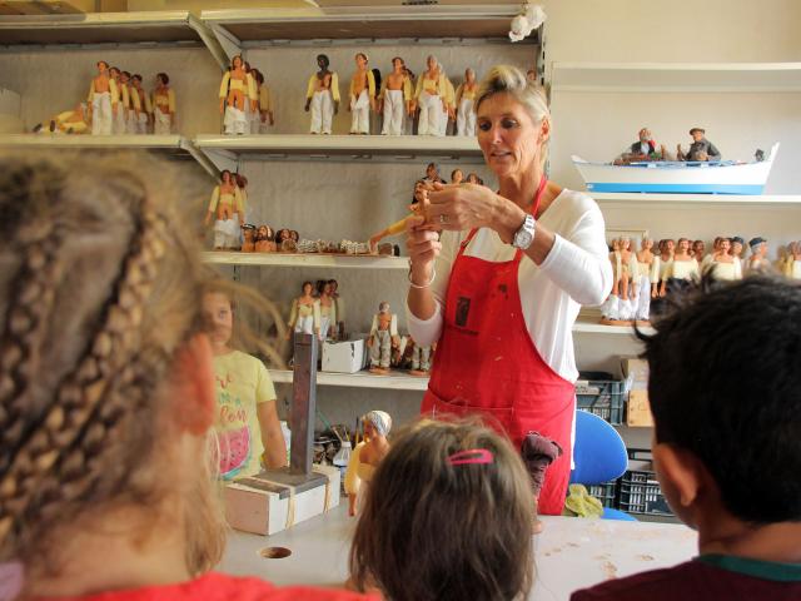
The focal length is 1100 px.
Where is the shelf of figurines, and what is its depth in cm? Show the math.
Location: (308, 261)
Edge pixels: (203, 256), (408, 263)
Apparent span = √((408 − 203)² + (263 − 256)²) = 205 px
Real span ≈ 61.4 cm
Distance = focal length × real span / apparent span = 1100 × 61.4 / 205 = 329.5 cm
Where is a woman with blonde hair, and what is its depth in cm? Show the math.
Location: (508, 281)
Edge pixels: (505, 66), (542, 510)
Apparent span = √((542 − 505)² + (510 − 66)²) = 446 px
Real span ≈ 86.2 cm
Distance = focal length × real span / apparent span = 1100 × 86.2 / 446 = 212.6 cm
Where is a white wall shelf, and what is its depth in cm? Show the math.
Location: (361, 25)
Edge pixels: (208, 25), (536, 35)
Apparent span = √((536 − 208)² + (35 − 25)²) = 328 px
Real span ≈ 101.3 cm
Distance = focal length × real span / apparent span = 1100 × 101.3 / 328 = 339.7 cm
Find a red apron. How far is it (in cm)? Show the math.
Location: (501, 366)
Edge pixels: (458, 253), (556, 513)
Apparent span = √((556 − 458)² + (513 − 253)²) = 278 px
Real span ≈ 53.6 cm
Distance = focal length × real span / apparent span = 1100 × 53.6 / 278 = 212.1 cm
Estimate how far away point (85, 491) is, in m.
1.280
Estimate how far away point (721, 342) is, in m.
1.495
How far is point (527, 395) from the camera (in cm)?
210.1
